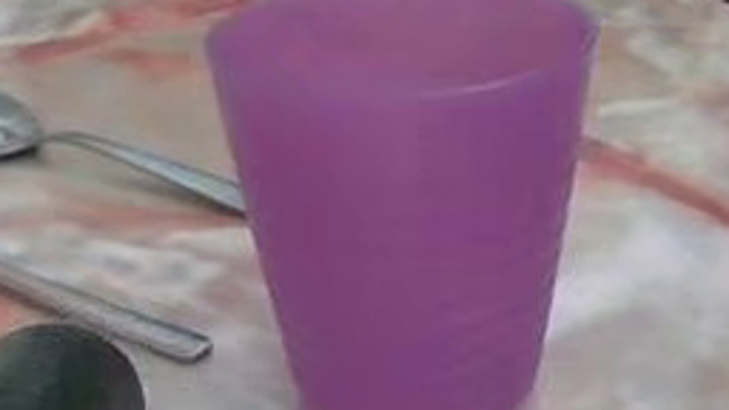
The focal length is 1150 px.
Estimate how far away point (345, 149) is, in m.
0.195
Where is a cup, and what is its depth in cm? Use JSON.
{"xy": [402, 200], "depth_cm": 20.0}
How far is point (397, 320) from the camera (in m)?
0.217
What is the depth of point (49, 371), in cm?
8.8
